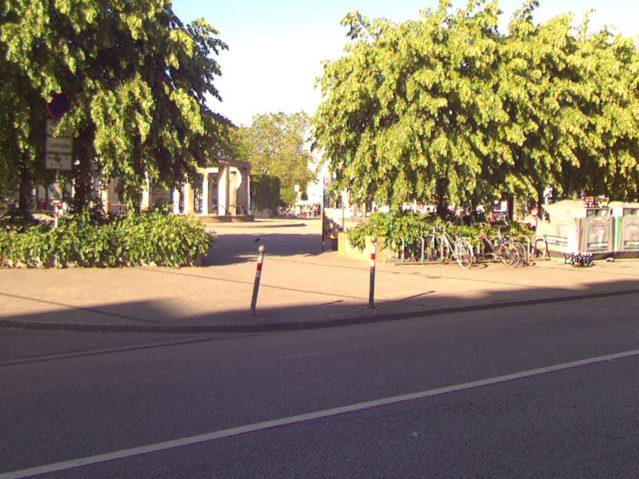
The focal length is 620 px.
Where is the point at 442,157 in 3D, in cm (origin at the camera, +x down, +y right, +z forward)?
(-203, 312, 1593)

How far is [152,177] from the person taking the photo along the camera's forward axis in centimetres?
1436

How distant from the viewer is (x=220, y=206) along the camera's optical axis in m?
34.8

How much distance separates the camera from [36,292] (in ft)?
31.7

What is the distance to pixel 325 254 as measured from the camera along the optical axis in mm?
16592

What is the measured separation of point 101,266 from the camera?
42.9ft

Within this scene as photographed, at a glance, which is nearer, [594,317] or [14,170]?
[594,317]

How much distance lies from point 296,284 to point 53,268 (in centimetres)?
510

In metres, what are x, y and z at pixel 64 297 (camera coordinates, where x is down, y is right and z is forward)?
(0.83, -3.85, 9.25)

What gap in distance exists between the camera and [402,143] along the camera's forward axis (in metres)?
16.0

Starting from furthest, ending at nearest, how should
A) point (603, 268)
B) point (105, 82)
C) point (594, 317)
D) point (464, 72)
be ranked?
1. point (464, 72)
2. point (603, 268)
3. point (105, 82)
4. point (594, 317)

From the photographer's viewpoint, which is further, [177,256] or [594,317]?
[177,256]

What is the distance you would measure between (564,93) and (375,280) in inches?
367

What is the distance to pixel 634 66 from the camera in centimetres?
1928

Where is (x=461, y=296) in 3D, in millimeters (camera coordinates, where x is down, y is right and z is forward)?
(898, 2375, 10665)

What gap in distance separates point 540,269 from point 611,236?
476 cm

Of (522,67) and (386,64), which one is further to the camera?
(522,67)

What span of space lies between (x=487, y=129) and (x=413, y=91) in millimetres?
2318

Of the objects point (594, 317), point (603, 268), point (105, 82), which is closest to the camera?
point (594, 317)

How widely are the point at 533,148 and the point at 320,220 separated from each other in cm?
636

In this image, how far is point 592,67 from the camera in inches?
728

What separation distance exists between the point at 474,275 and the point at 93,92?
865 centimetres

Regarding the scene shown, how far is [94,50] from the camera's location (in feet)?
42.8
